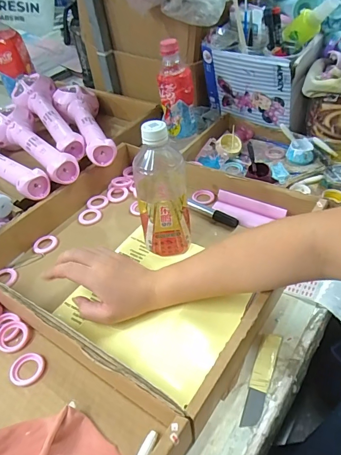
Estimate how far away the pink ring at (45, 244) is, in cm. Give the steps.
Edge pixels: (32, 251), (57, 238)
Physical size ~ 4.3 cm
Size in the image = sqrt((57 - 32)**2 + (251 - 238)**2) = 28 px
Focal length ~ 360 px
Distance = focal length * physical size / size in the image = 360 * 4.3 / 28 = 55.3 cm
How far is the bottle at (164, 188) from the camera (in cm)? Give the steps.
Edge pixels: (154, 120), (167, 256)
Physical size ~ 17.7 cm
Size in the image = sqrt((167 - 154)**2 + (256 - 120)**2) = 137 px
Distance = focal length * physical size / size in the image = 360 * 17.7 / 137 = 46.5 cm
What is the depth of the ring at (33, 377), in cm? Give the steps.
Edge pixels: (9, 369), (45, 369)
Physical size ~ 4.0 cm
Size in the image = 45 - 9 = 36 px
Distance = focal length * physical size / size in the image = 360 * 4.0 / 36 = 40.0 cm
